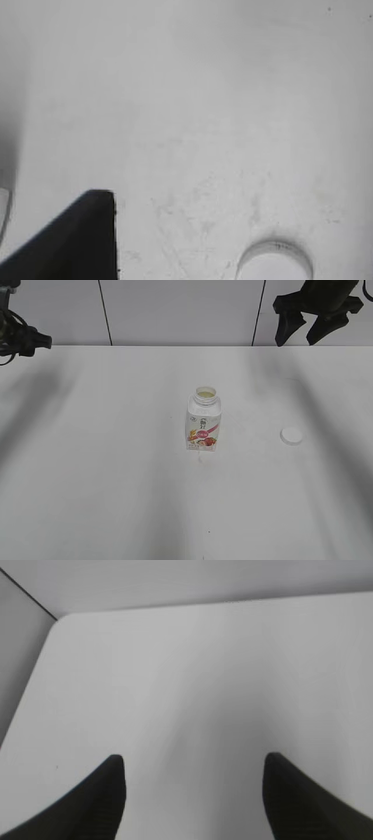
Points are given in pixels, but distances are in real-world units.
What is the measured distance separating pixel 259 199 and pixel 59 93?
0.12m

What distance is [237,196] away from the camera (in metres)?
0.29

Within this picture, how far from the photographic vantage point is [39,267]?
9.1cm

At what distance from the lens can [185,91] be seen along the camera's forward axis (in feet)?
0.91

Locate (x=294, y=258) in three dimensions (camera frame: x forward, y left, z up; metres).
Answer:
(0.279, -0.054, -0.060)

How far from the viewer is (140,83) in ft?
0.92

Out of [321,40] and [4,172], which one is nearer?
[321,40]

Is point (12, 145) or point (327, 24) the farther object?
point (12, 145)

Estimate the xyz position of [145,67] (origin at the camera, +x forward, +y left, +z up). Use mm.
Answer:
(277, 20, 36)

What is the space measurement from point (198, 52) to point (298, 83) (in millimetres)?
51

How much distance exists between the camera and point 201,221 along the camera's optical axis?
11.52 inches

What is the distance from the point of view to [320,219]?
11.02 inches

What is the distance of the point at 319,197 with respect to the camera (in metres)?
0.28

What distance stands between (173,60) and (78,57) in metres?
0.05

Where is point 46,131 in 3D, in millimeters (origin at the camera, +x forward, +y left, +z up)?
(297, 71, 5)

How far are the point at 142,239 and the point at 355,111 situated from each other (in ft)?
0.43

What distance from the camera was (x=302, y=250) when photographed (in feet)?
0.94

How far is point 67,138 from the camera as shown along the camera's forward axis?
0.29 metres

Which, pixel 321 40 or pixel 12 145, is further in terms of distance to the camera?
pixel 12 145

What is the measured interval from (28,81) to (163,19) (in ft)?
0.25

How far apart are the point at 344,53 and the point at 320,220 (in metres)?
0.09
